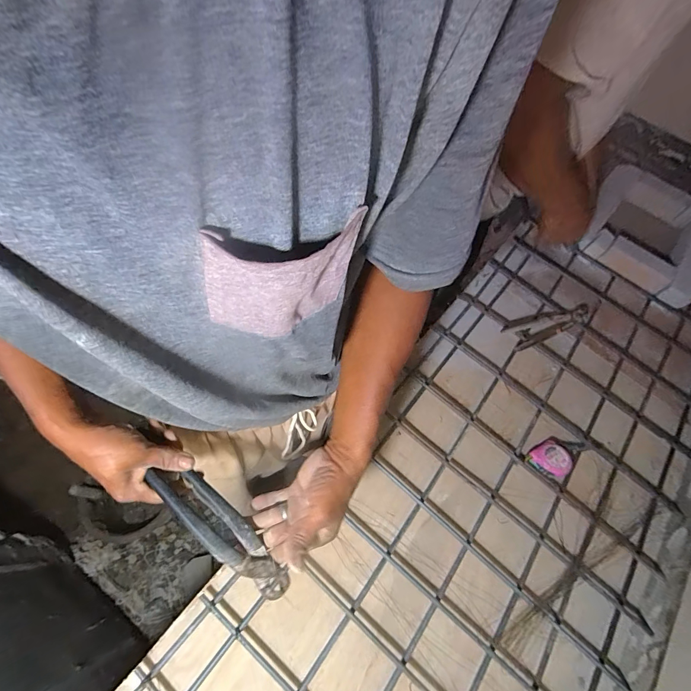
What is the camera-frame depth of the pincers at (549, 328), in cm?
83.5
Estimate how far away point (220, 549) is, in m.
0.379
